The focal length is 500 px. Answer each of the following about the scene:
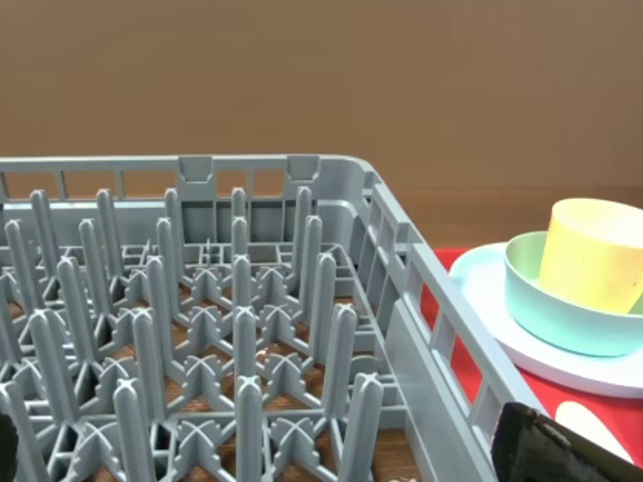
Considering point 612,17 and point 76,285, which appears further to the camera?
point 612,17

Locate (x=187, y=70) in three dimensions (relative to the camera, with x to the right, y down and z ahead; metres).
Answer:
(-0.147, -0.187, 0.535)

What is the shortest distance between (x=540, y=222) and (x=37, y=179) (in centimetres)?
52.7

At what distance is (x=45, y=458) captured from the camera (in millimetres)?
251

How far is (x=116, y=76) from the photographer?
524 mm

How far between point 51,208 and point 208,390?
0.23 meters

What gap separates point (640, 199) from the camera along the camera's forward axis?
67.4 cm

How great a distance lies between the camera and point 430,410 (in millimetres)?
276

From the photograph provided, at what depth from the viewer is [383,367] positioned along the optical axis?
35.4 centimetres

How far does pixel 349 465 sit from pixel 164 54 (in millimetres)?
455

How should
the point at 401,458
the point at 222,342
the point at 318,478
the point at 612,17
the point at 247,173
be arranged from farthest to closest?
the point at 612,17, the point at 247,173, the point at 222,342, the point at 401,458, the point at 318,478

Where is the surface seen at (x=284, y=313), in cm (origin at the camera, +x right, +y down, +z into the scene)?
(-2.8, 5.2, 35.8)

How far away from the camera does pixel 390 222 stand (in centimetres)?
35.5

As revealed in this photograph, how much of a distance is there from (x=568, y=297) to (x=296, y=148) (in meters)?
0.34

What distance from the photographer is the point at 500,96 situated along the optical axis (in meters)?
0.62

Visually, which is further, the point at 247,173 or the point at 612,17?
the point at 612,17

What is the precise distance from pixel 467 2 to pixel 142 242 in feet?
1.39

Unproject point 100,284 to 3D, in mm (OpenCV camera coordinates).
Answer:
(-165, 32, 355)

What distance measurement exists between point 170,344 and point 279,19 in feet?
1.22

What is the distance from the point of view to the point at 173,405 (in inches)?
11.37

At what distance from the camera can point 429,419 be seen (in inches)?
10.93

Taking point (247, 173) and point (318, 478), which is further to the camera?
point (247, 173)

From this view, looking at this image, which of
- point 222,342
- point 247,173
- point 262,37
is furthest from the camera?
point 262,37
